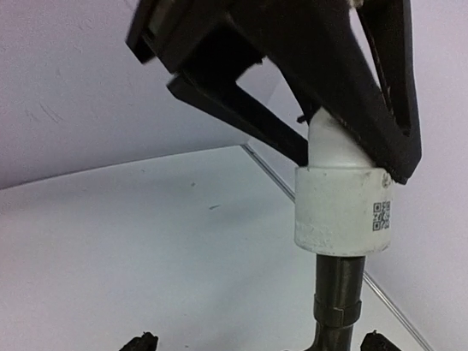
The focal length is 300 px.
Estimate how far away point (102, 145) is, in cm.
47.3
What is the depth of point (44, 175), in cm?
42.4
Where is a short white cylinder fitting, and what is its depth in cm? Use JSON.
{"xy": [343, 194], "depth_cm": 9.0}
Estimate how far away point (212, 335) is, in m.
0.364
